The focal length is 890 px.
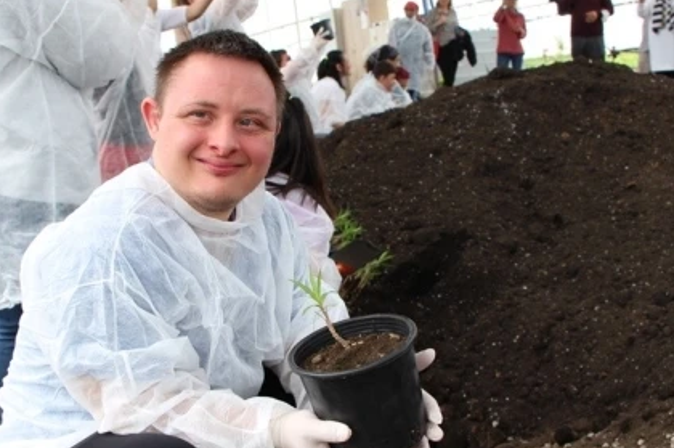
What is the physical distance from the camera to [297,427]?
1.34 meters

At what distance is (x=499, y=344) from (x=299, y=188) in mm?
900

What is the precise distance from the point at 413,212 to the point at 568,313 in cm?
111

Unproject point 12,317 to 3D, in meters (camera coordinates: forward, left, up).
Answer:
(2.49, 0.92, -0.26)

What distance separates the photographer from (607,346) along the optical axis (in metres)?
2.84

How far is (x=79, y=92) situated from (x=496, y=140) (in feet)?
8.01

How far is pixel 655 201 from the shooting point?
372 cm

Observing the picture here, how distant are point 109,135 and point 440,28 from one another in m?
8.30

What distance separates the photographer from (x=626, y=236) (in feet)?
11.5

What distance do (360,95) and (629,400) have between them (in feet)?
19.0

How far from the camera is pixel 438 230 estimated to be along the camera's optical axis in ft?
12.3

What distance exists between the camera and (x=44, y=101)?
2408mm

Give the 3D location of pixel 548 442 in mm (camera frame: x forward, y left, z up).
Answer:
(2511, -591, -613)

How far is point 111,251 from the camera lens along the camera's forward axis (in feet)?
4.50

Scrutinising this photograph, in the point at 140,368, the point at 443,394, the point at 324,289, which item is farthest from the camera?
the point at 443,394

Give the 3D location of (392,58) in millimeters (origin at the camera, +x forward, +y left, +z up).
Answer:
(8421, -513, 1540)

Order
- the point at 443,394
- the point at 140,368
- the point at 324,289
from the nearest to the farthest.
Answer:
the point at 140,368, the point at 324,289, the point at 443,394

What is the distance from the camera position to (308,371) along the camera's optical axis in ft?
4.45

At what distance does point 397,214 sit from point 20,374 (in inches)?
105

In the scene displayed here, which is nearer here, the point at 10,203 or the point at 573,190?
the point at 10,203

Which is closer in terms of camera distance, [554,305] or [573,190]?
[554,305]

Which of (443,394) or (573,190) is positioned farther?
(573,190)

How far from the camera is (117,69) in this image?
2492mm
